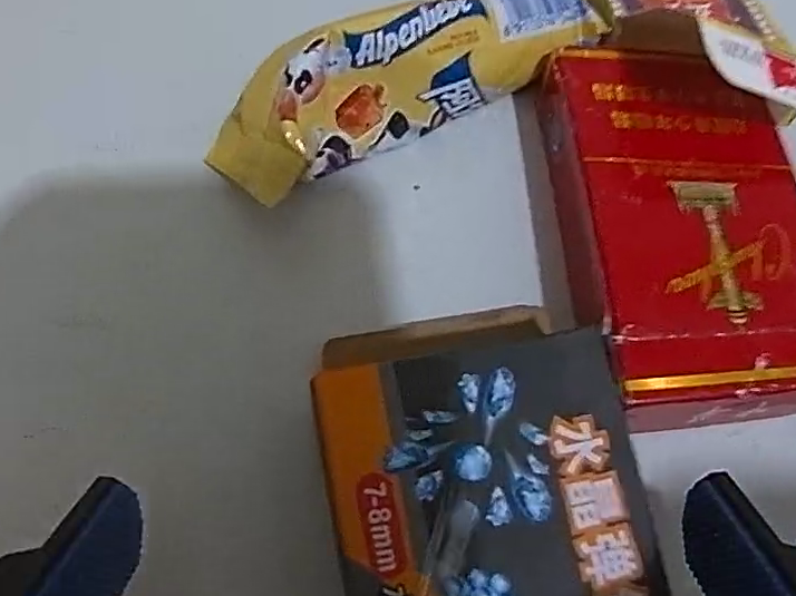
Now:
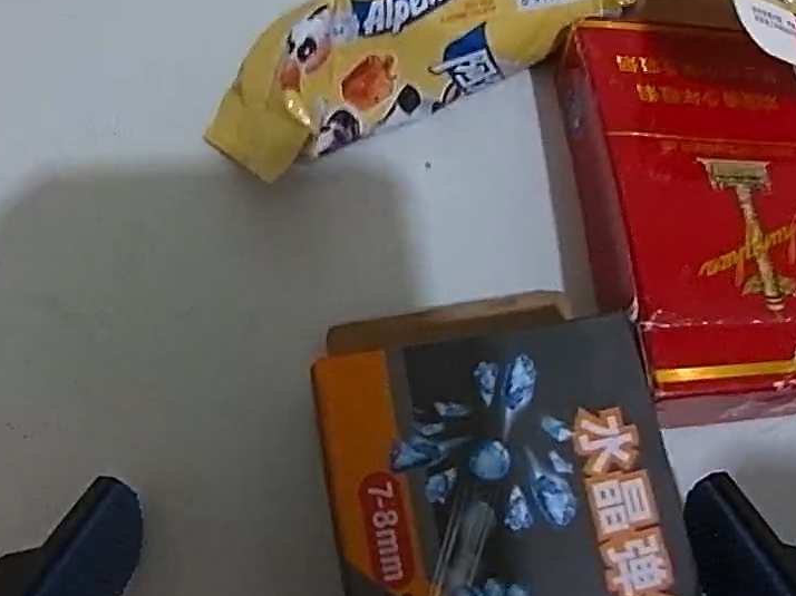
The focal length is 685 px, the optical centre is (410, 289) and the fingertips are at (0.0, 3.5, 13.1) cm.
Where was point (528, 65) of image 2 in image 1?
[511, 91]
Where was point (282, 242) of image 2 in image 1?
[279, 260]
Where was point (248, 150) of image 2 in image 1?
[246, 173]
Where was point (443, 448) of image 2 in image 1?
[431, 452]
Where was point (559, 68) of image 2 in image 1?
[539, 94]
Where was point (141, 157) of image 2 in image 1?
[140, 171]
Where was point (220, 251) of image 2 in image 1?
[221, 268]
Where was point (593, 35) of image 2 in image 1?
[571, 64]
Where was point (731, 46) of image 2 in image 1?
[703, 72]
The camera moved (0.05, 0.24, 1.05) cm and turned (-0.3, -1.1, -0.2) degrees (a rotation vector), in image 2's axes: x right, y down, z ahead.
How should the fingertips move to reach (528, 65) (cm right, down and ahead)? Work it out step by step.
Match in image 1: (511, 91)
Lens distortion: too large to triangulate
Estimated depth ≈ 15.3 cm
Right of the camera ≈ 2.8 cm
Down from the camera ≈ -5.3 cm
Offset = (right, down, depth) - fingertips = (2.8, -5.3, 15.3) - (0.0, 3.5, 13.1) = (2.8, -8.8, 2.2) cm
Between the fingers? no
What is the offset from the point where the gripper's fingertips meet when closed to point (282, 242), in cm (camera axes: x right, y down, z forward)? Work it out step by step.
Match in image 1: (279, 260)
Lens distortion: small
With the camera's turn undone = (279, 260) rotated by (0.3, 1.1, 0.2) degrees = (293, 256)
Parallax in y = 256 - 242 = 14 px
Pixels from centre = 256 - 289 = -33 px
Depth = (focal length * move down - pixels from centre * move ahead) / parallax = (685 * 0.24 - (-33) * 1.05) / 14 = (164.4 - (-34.65)) / 14 = 199.05 / 14 = 14.2 cm
Right of the camera = (x - centre x) * depth / focal length = (282 - 410) * 14.2 / 685 = -2.7 cm
Down from the camera = (y - centre y) * depth / focal length = (242 - 289) * 14.2 / 685 = -1.0 cm
Offset = (right, down, depth) - fingertips = (-2.7, -1.0, 14.2) - (0.0, 3.5, 13.1) = (-2.7, -4.5, 1.1) cm
Between the fingers? no
